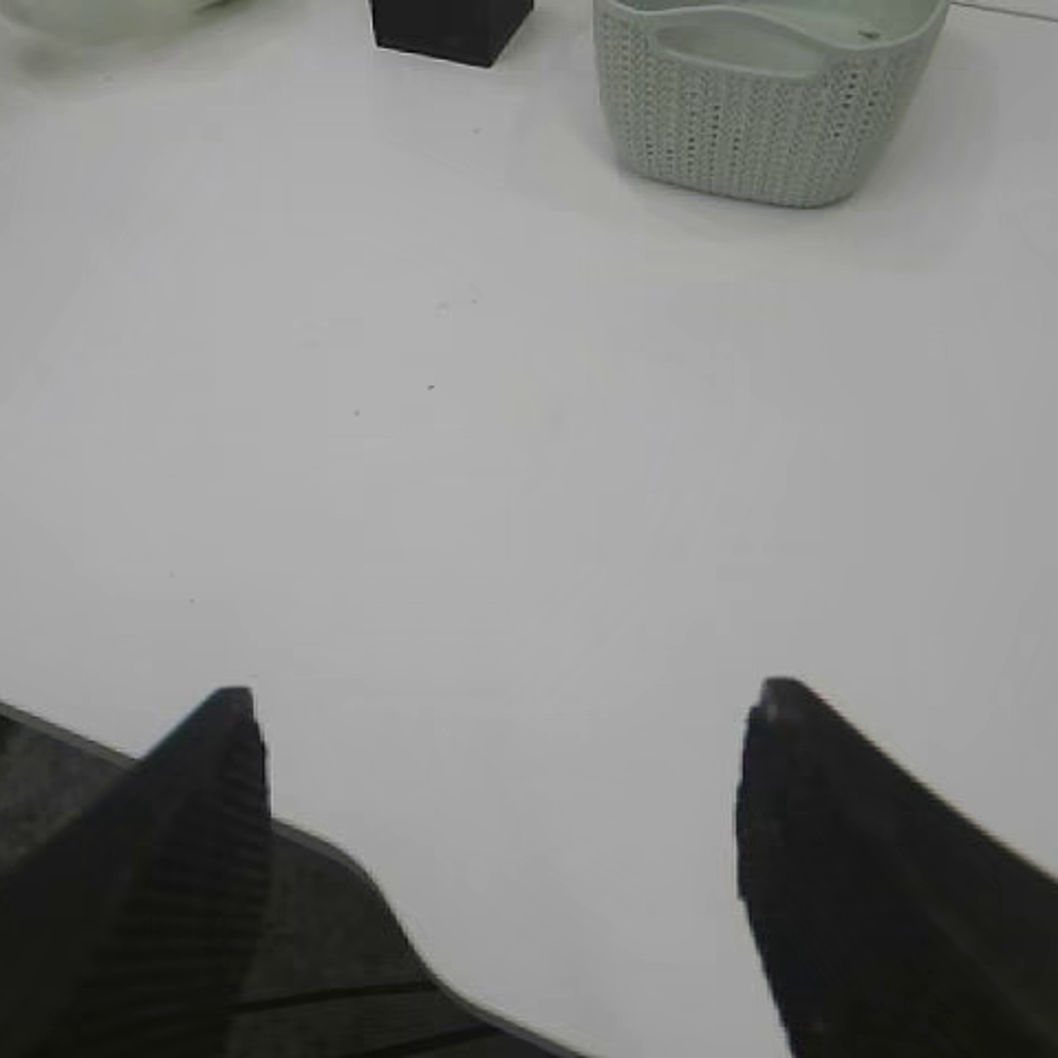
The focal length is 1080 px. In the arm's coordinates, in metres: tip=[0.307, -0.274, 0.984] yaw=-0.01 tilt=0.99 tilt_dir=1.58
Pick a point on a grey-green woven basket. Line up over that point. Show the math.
Grey-green woven basket: pixel (772, 100)
Going straight down, the gripper lands at: (506, 998)
Gap right in the image: about 0.120 m
Gap up in the image: about 0.342 m
Image right, in the arm's axes = (cos(yaw), sin(yaw)) = (cos(-0.01), sin(-0.01)) = (1.000, -0.010)
Image up, in the arm's axes = (-sin(yaw), cos(yaw)) = (0.010, 1.000)
Move = gap right * image right + gap up * image up = 0.120 * (1.000, -0.010) + 0.342 * (0.010, 1.000) = (0.123, 0.341) m
New position = tip + move = (0.307, -0.274) + (0.123, 0.341) = (0.430, 0.067) m
Distance to move = sqrt(0.123^2 + 0.341^2) = 0.363 m
Lined up to begin with (within 0.02 m)? 0.363 >= 0.02, so no
